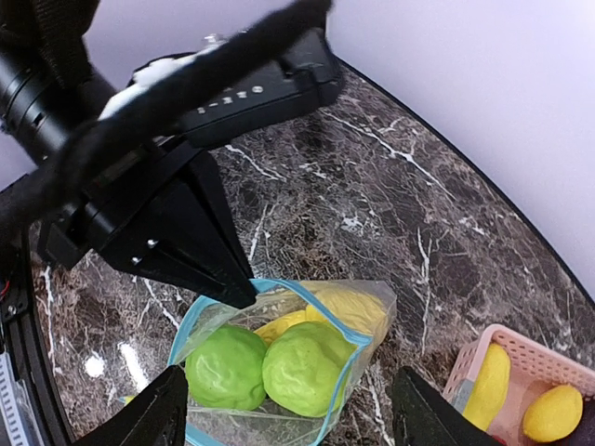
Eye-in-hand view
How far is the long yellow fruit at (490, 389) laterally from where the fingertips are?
right 0.193 m
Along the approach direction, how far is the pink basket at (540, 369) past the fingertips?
approx. 0.103 m
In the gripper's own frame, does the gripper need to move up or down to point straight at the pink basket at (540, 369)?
down
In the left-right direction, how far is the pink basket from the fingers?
right 0.292 m
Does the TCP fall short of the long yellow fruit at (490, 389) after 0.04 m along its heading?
yes
